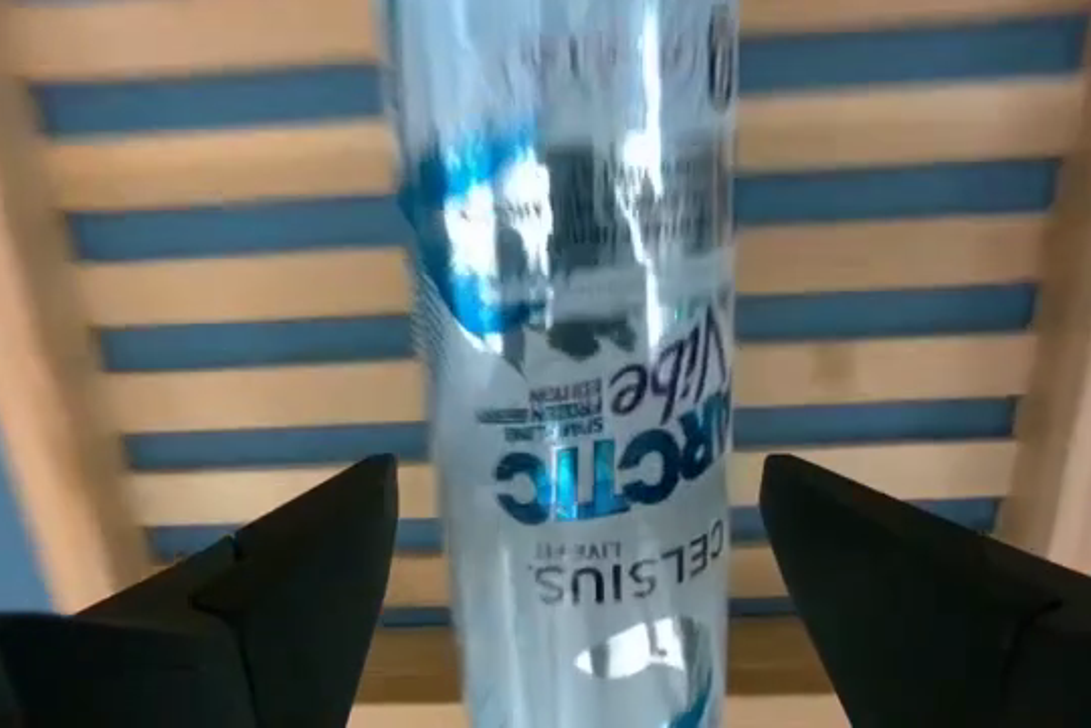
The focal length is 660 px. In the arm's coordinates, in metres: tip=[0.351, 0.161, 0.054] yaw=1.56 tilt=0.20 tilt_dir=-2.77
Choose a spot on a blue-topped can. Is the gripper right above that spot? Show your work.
Blue-topped can: at (560, 98)
Going straight down, the gripper lands at: (580, 483)
Gap right in the picture ≈ -0.003 m
Gap up in the picture ≈ 0.057 m
Picture right, in the arm's axes = (cos(yaw), sin(yaw)) = (cos(1.56), sin(1.56)) = (0.011, 1.000)
Picture up, in the arm's axes = (-sin(yaw), cos(yaw)) = (-1.000, 0.011)
Move = gap right * picture right + gap up * picture up = -0.003 * (0.011, 1.000) + 0.057 * (-1.000, 0.011) = (-0.057, -0.002) m
Goal = tip + move = (0.351, 0.161) + (-0.057, -0.002) = (0.294, 0.159) m
Length of the move = sqrt((-0.057)^2 + (-0.002)^2) = 0.057 m
Lined up (within 0.02 m)? 0.057 >= 0.02, so no
